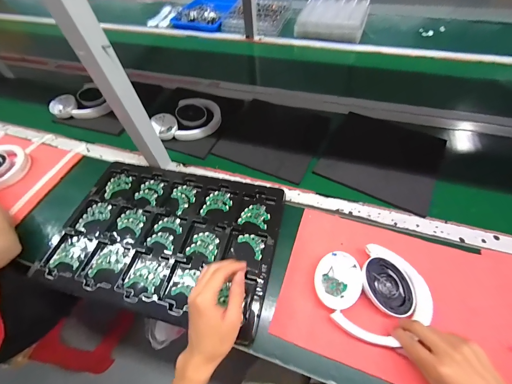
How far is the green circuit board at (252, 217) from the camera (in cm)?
52.6
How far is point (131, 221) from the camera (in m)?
0.534
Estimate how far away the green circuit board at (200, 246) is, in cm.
49.4
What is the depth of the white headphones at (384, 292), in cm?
41.4
